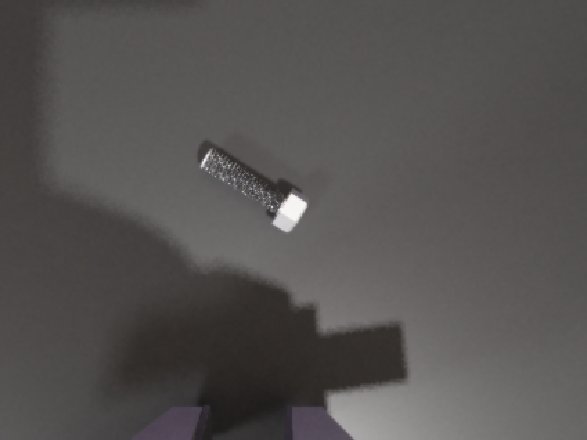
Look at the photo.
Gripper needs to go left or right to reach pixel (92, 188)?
Pixel (92, 188)? left.
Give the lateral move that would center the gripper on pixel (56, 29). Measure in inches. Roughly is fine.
It's 2 in left.
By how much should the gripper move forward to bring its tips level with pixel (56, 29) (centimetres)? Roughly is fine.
Around 4 cm forward.
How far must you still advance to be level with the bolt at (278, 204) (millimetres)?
25 mm or so.
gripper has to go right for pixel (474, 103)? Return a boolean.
True
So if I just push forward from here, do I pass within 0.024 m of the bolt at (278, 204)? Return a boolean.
False
